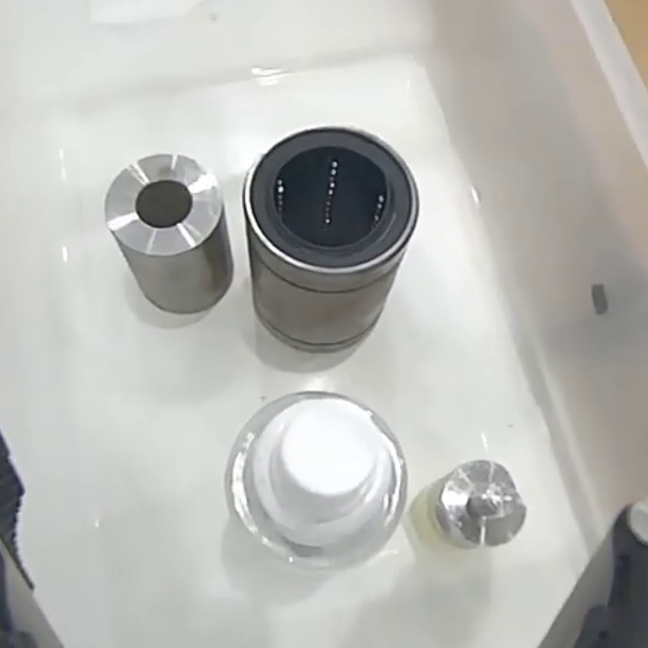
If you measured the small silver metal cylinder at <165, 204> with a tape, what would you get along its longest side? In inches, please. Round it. 2
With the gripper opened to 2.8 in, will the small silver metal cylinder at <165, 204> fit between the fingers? Yes
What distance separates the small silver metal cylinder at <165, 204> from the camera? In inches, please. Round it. 8
